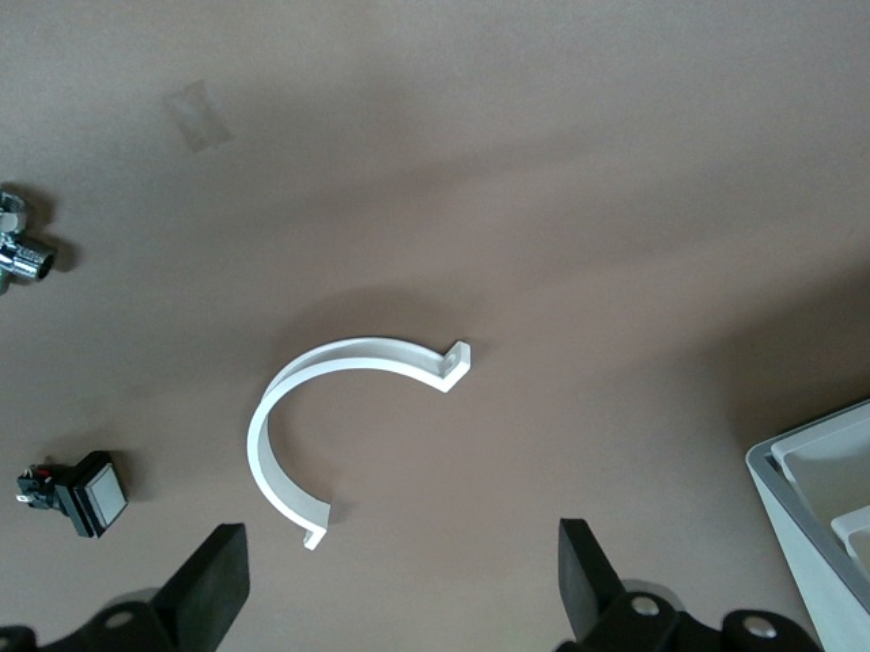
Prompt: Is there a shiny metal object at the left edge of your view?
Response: Yes, a shiny metal object is partly visible at the left edge.

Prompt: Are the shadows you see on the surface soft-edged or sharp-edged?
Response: The shadows are mostly soft-edged and blurry.

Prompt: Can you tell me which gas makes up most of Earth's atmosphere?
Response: Nitrogen

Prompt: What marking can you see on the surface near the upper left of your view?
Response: There is a faint, roughly rectangular patch that is slightly darker than the surface around it.

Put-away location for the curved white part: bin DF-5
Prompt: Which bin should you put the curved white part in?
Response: Bin DF-5

Prompt: How far is the white curved clip located at (258,440) from me, looking through this camera?
Response: Around 34.3 cm

Prompt: In which direction and by how much should the end effector translate sideways to align with the white curved clip located at (258,440)?
Response: 10.8 cm to the left

